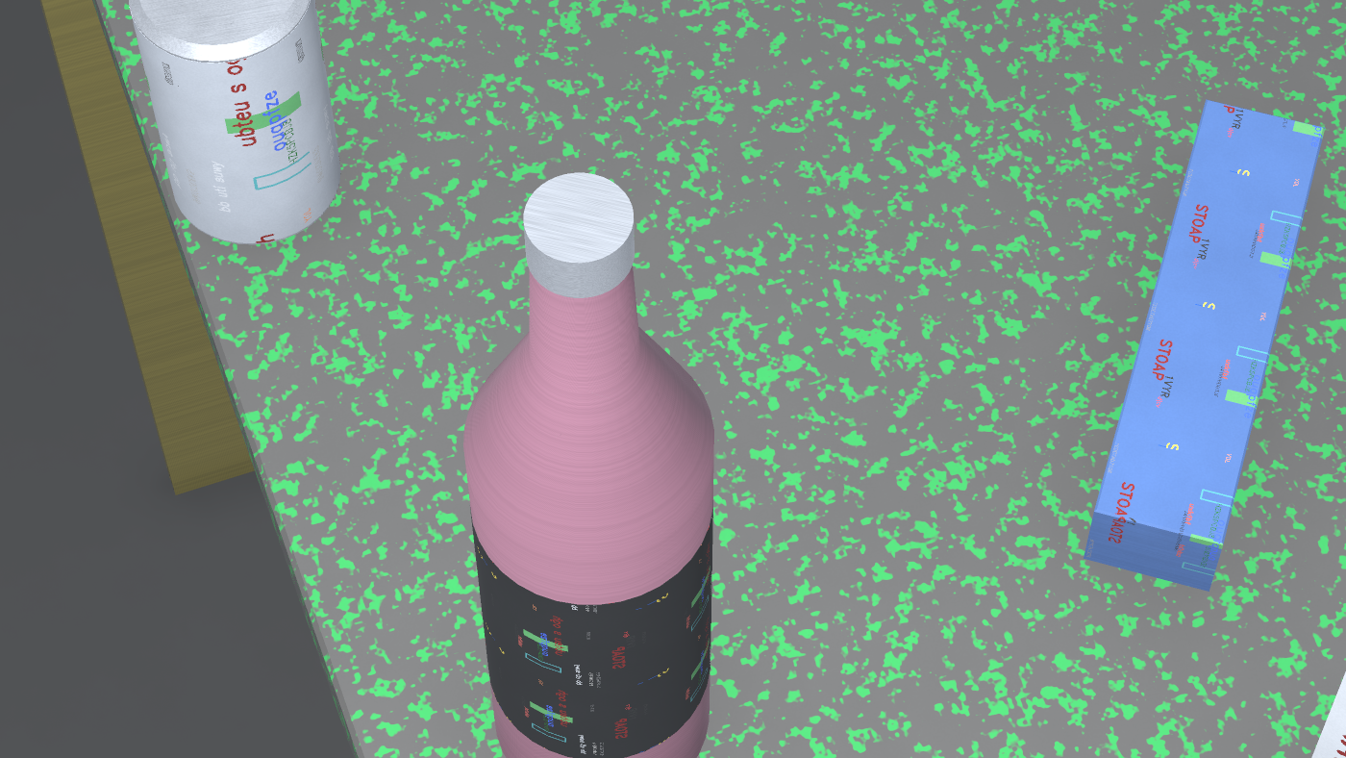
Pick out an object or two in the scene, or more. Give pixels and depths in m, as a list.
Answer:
- can (241, 113): 1.133 m
- bottle (592, 504): 0.914 m

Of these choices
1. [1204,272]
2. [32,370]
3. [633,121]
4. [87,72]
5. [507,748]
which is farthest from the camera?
[32,370]

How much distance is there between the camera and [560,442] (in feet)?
2.961

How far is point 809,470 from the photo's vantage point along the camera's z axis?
115.3cm

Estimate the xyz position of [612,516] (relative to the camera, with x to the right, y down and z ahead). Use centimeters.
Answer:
(-1.8, 4.0, 91.8)

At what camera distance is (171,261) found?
187.4cm

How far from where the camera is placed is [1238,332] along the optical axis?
1.143 meters

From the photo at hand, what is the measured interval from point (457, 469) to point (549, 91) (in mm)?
178

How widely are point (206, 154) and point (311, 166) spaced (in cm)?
4.5

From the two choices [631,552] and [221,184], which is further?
[221,184]

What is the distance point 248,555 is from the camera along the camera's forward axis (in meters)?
2.062

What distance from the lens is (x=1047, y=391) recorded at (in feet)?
3.843

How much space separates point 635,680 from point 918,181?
0.302 metres

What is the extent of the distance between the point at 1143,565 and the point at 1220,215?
141mm

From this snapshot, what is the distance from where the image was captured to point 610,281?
850 mm

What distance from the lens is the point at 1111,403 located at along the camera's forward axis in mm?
1169

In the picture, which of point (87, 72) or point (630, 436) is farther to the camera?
point (87, 72)

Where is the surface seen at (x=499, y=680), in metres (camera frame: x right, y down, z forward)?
(-0.058, 0.100, 1.037)
